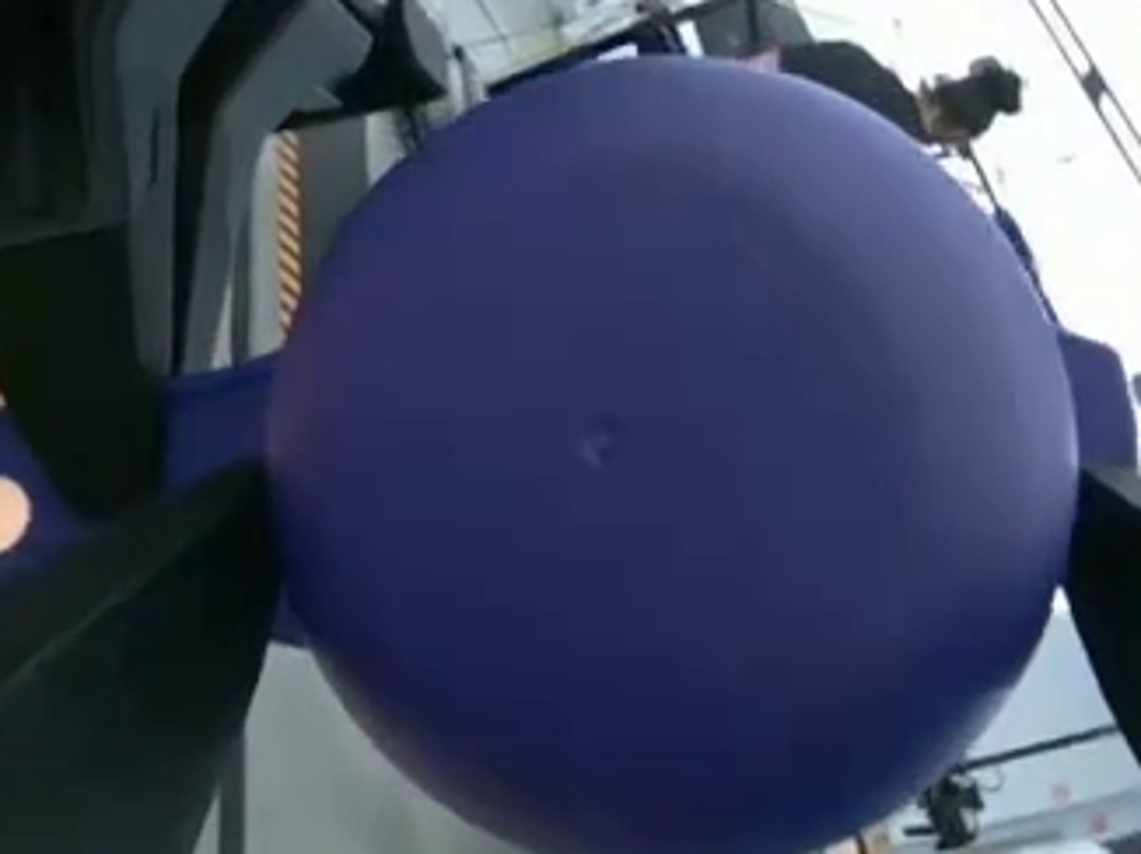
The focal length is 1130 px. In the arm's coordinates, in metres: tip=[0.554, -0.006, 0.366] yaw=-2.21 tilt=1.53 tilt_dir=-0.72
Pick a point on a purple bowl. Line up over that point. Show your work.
Purple bowl: at (673, 453)
Going straight down, the gripper lands: left of the picture
Gap right in the picture: about -0.018 m (measured parallel to the ground, though from here the point appears right of the landing spot)
Gap up in the picture: about -0.018 m
Picture right, in the arm's axes = (cos(yaw), sin(yaw)) = (cos(-2.21), sin(-2.21)) = (-0.597, -0.803)
Picture up, in the arm's axes = (-sin(yaw), cos(yaw)) = (0.803, -0.597)
Move = gap right * picture right + gap up * picture up = -0.018 * (-0.597, -0.803) + (-0.018) * (0.803, -0.597) = (-0.004, 0.025) m
Goal = tip + move = (0.554, -0.006) + (-0.004, 0.025) = (0.550, 0.019) m
Distance to move = sqrt((-0.004)^2 + 0.025^2) = 0.025 m
Lined up before moving (within 0.02 m)? 0.025 >= 0.02, so no
